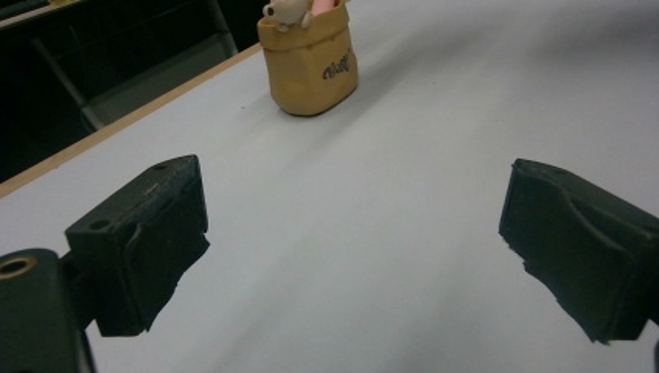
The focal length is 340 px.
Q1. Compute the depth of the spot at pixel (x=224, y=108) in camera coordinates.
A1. 36.0 centimeters

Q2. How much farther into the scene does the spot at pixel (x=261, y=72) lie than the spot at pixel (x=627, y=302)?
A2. 35.8 centimeters

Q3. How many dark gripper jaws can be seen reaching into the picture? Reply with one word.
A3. Two

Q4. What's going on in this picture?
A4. A dark gripper is over a mostly bare, whitish table, with a brown bag-like container with dark lettering near the top of the view.

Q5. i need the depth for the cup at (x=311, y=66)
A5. 27.2 centimeters

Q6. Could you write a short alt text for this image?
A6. A tan, sack-shaped holder stands on a pale tabletop beyond a robot's dark gripper.

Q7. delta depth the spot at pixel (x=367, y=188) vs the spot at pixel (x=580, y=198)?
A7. 14.5 centimeters

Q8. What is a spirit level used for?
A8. A spirit level is used to check whether a surface is perfectly horizontal or vertical.

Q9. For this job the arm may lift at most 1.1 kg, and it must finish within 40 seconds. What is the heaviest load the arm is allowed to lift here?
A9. The arm may lift at most 1.1 kg.

